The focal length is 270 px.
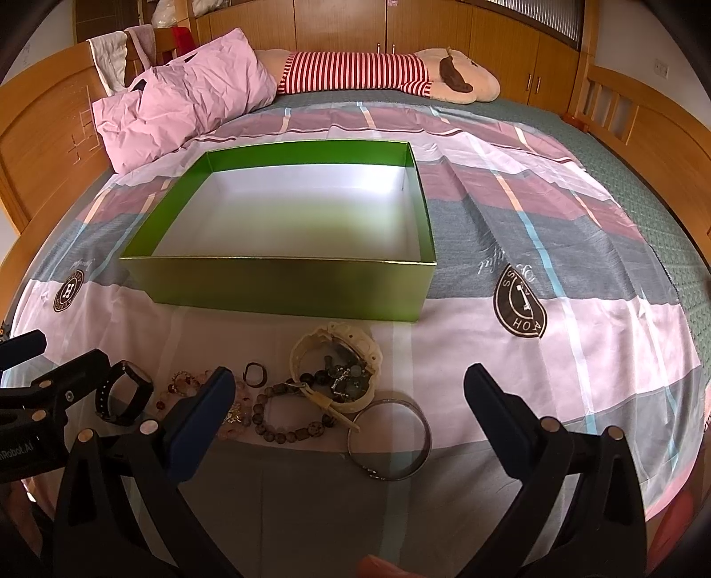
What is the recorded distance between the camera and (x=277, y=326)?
227mm

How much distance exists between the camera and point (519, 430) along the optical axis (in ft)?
0.203

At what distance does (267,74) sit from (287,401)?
87.7 cm

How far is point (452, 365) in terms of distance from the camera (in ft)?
0.664

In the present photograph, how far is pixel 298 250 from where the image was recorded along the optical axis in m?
0.281

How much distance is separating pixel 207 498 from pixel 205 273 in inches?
6.90

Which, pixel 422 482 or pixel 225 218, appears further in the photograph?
pixel 225 218

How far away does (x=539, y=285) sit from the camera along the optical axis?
0.816 feet

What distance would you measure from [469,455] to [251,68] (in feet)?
3.093

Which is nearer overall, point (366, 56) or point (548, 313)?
point (548, 313)

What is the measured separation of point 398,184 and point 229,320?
262 millimetres

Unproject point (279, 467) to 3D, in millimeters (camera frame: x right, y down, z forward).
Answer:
(-49, 124, 157)

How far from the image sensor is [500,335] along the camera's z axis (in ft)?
0.705

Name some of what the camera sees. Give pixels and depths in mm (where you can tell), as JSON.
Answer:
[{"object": "wooden-framed bed", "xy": [40, 146]}, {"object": "pink pillow", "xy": [185, 107], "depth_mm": 471}, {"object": "plaid bedsheet", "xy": [555, 214], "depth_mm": 328}]

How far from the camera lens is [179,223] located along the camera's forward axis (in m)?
0.276

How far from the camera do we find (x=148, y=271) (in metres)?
0.197

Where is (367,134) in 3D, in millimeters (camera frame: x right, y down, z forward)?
(34, -313, 487)

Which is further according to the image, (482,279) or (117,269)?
(117,269)
